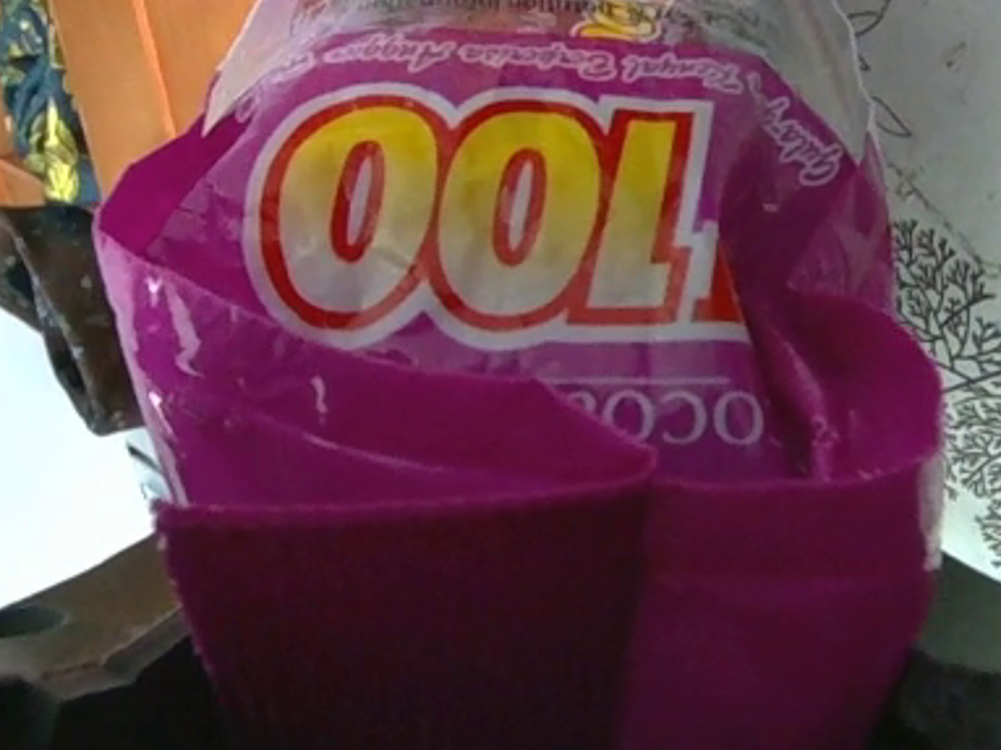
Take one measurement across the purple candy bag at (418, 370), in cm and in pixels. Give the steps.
Real size ≈ 5.6 cm
Opposite edges: (151, 429), (889, 269)
Size in the image = sqrt((889 - 151)^2 + (429 - 269)^2) = 755 px
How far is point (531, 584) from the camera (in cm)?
6.1
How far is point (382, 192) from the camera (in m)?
0.076
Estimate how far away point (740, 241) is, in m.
0.079
